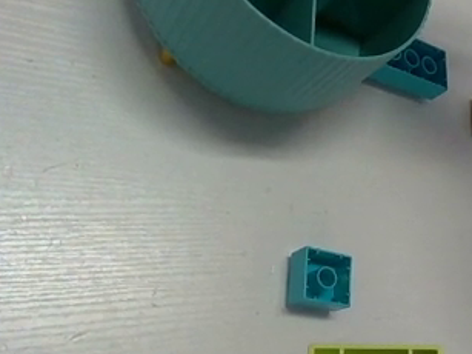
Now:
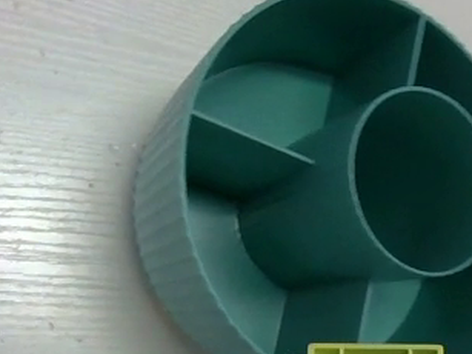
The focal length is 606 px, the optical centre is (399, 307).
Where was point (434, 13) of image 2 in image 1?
out of view
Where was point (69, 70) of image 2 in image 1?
out of view
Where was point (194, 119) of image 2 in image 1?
out of view
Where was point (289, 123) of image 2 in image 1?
out of view
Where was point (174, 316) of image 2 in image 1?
[168, 37]
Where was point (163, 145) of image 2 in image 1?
out of view
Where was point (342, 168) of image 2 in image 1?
out of view
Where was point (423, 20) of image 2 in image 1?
out of view
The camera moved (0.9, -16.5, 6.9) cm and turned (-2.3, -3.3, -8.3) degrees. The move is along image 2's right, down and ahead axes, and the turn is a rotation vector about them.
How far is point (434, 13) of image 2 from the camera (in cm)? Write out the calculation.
Match in image 1: out of view, so can't triangulate
Depth ≈ 35.7 cm
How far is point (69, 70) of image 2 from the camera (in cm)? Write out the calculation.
Match in image 1: out of view, so can't triangulate
Depth ≈ 24.5 cm
